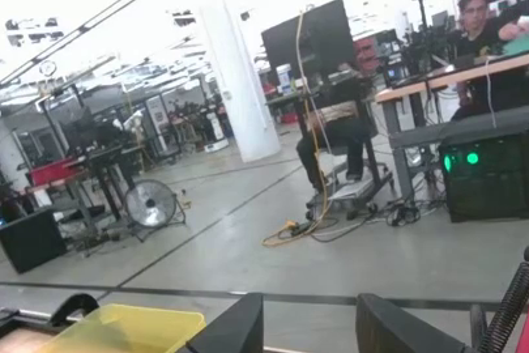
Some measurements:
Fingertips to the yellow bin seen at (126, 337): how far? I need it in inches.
17.2
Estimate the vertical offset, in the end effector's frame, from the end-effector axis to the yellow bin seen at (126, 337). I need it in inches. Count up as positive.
-9.0
